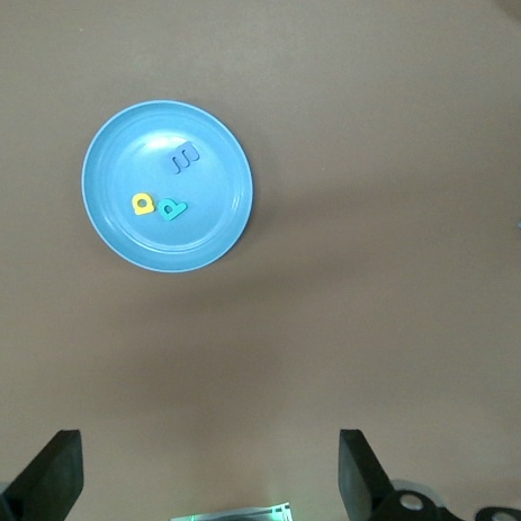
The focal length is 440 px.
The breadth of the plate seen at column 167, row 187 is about 0.195 meters.
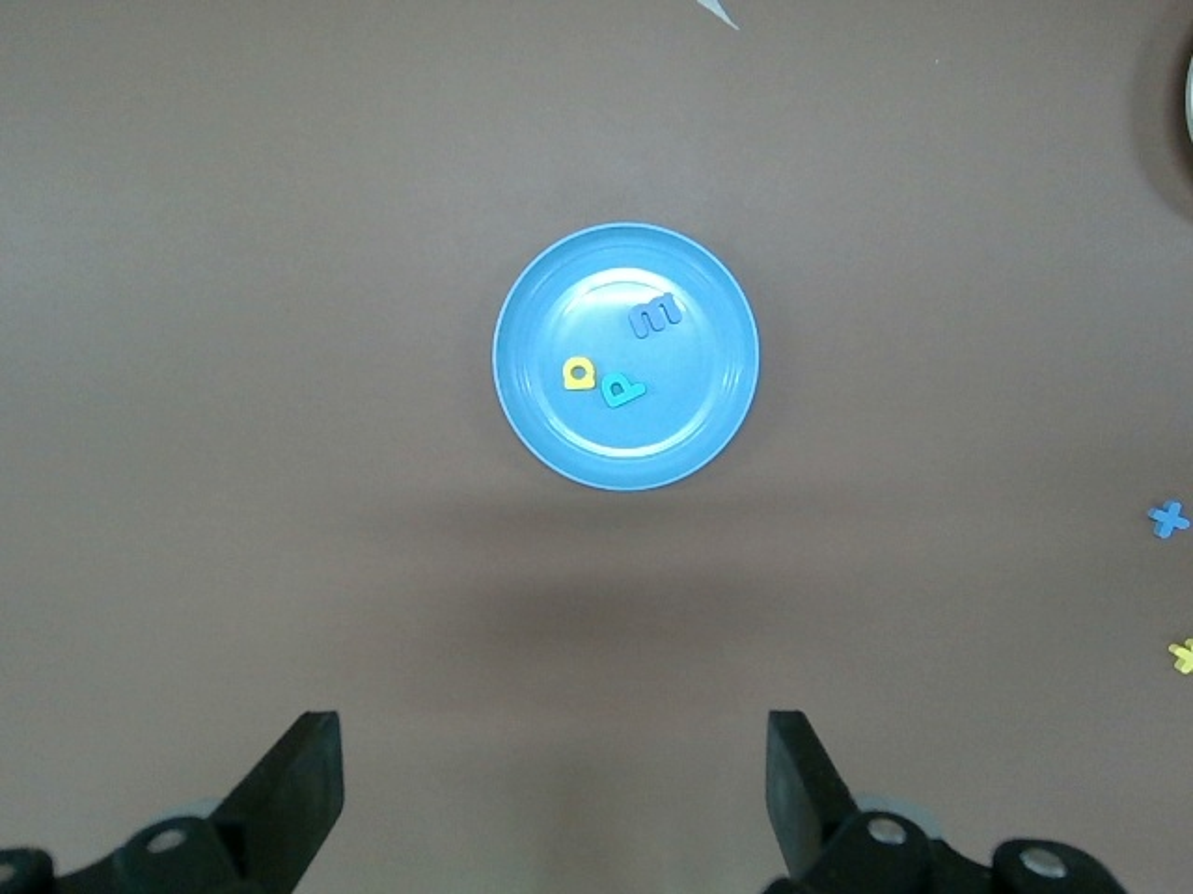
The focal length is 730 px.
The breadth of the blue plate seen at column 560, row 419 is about 0.198 meters.
